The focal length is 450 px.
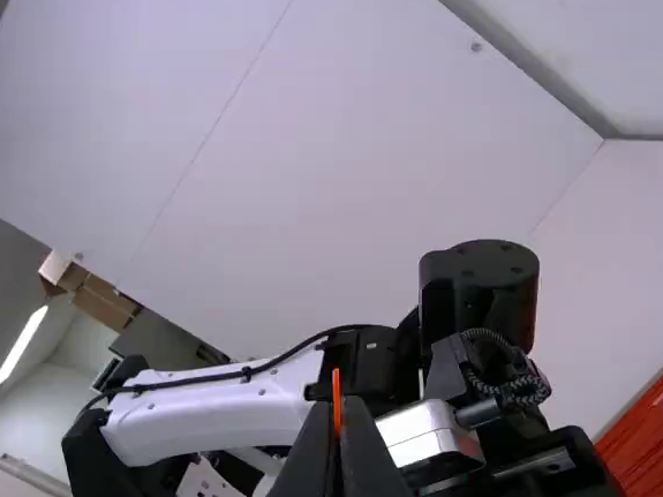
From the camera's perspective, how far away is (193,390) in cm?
34.7

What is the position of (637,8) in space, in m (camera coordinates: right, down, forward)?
(0.360, -0.282, 0.530)

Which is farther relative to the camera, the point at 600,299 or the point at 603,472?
the point at 600,299

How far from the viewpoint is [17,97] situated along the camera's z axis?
2.588ft

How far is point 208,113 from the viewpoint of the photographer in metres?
0.801

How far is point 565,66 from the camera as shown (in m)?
0.761

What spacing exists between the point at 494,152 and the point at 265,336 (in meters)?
0.564

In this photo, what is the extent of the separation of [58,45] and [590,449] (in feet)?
3.029

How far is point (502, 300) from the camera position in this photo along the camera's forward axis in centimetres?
24.6

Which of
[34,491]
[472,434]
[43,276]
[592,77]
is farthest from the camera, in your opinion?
[34,491]

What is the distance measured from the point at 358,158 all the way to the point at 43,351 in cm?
513.2

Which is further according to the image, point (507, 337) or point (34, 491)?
point (34, 491)

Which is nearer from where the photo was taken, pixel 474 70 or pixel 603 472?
pixel 603 472

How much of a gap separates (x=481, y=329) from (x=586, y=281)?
0.524 m

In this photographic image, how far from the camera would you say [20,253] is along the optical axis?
3.454m

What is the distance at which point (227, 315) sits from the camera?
0.896 meters

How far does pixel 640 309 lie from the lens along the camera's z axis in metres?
0.552

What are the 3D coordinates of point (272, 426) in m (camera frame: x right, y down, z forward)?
(-0.042, 0.127, 0.320)

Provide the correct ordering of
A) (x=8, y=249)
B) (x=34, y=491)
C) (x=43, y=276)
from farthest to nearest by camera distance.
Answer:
(x=34, y=491) > (x=8, y=249) > (x=43, y=276)

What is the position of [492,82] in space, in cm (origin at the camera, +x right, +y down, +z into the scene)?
(28.8, -29.6, 80.5)

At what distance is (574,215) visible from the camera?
2.575 feet

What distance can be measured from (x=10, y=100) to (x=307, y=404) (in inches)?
32.03

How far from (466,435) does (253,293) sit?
2.391 feet
